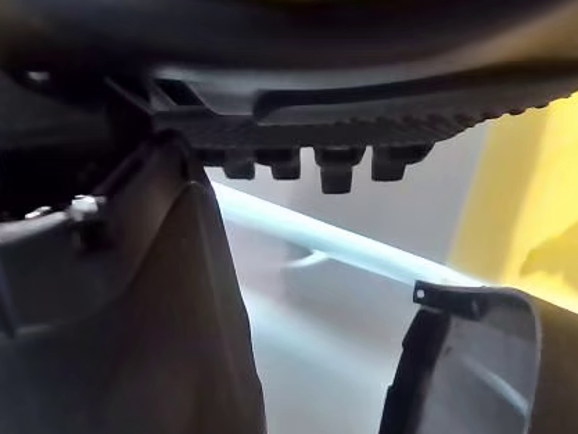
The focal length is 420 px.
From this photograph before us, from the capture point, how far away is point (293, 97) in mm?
62

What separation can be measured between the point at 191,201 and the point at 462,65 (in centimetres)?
4.5

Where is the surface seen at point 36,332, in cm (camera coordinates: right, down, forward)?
(-3.1, 1.4, 5.0)

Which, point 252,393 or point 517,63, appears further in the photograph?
point 252,393

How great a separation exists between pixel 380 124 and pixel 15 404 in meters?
0.072

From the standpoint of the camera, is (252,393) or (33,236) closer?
(33,236)

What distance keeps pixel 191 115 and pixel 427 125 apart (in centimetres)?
4.2

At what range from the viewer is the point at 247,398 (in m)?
0.082

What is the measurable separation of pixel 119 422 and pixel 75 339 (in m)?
0.016

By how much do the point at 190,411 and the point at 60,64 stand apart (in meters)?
0.056

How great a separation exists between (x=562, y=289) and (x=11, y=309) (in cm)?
24.9

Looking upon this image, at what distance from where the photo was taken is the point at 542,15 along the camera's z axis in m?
0.054

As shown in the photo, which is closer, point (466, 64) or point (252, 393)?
point (466, 64)

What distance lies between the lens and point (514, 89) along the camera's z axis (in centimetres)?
6.4

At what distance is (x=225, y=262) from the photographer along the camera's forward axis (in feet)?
0.259

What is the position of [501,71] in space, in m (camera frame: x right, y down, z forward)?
(0.030, -0.020, 0.061)

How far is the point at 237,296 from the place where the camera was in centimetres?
8.4

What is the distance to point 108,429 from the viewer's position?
5.9 centimetres

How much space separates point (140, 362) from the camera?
59 millimetres

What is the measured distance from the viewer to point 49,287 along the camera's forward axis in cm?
4.9

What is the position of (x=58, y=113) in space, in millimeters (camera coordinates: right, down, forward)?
(-32, -15, 57)
